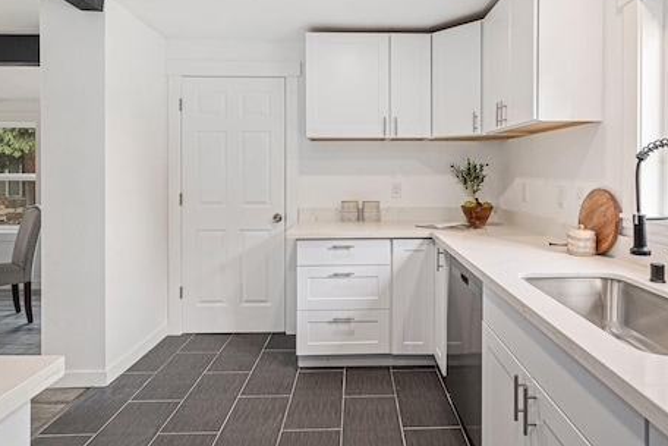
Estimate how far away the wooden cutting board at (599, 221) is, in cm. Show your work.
Edge pixels: (600, 187), (600, 254)
Physical size ≈ 30.0 cm
Size in pixels = 254 − 187 = 67 px
Focal length ≈ 470 px
Depth = focal length × physical size / size in pixels = 470 × 30.0 / 67 = 210.4 cm
